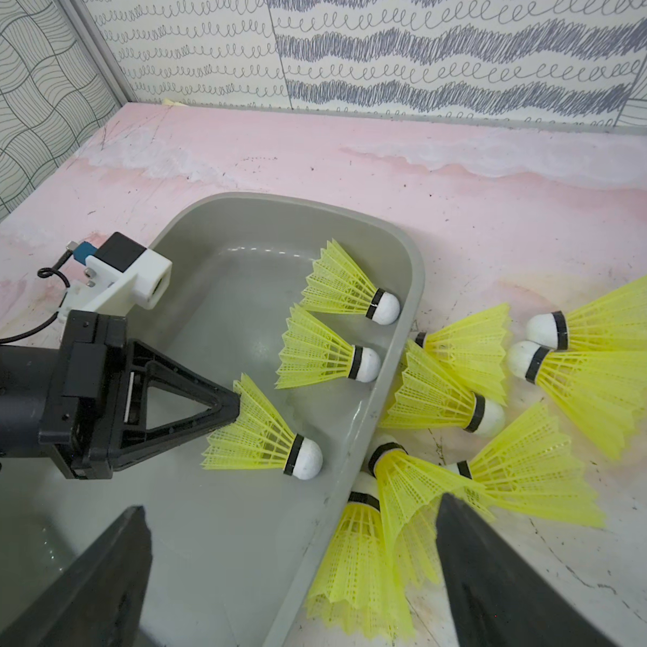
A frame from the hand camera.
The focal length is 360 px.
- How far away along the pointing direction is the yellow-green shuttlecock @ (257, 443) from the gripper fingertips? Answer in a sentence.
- Only counting the approach direction, the yellow-green shuttlecock @ (257, 443) is forward of the fingertip plane by 12.0cm.
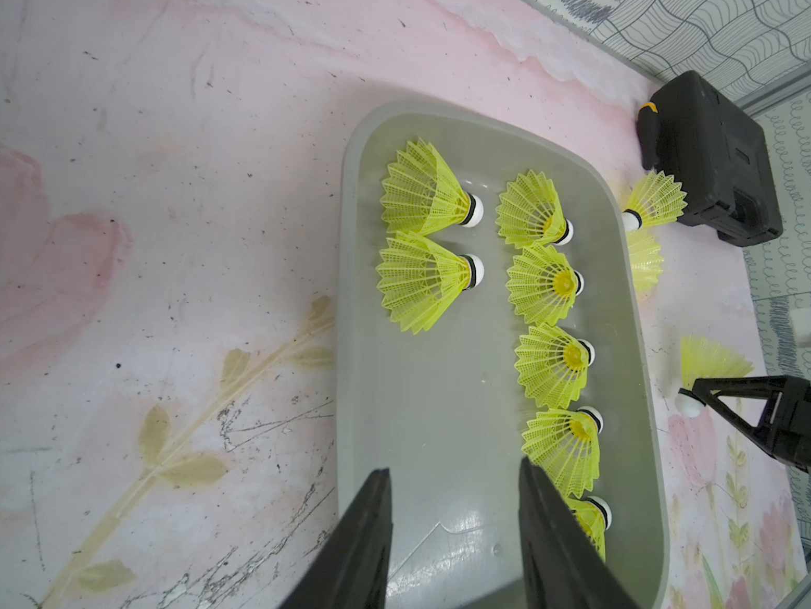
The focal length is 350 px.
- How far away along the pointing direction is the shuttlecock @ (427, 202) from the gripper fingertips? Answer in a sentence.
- Only counting the approach direction, the shuttlecock @ (427, 202) is forward of the fingertip plane by 17.2cm.
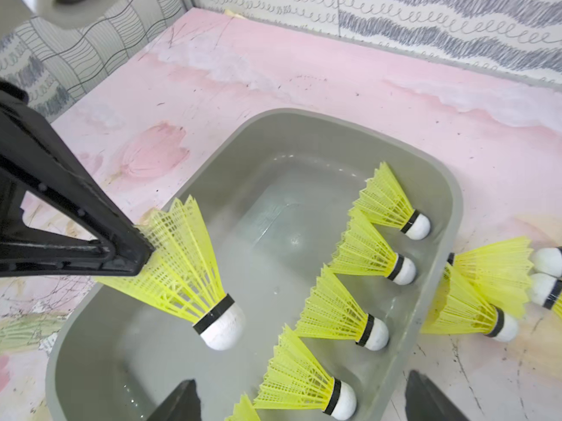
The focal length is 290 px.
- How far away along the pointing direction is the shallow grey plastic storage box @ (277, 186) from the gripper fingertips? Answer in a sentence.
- Only counting the approach direction, the shallow grey plastic storage box @ (277, 186) is forward of the fingertip plane by 28.6cm.
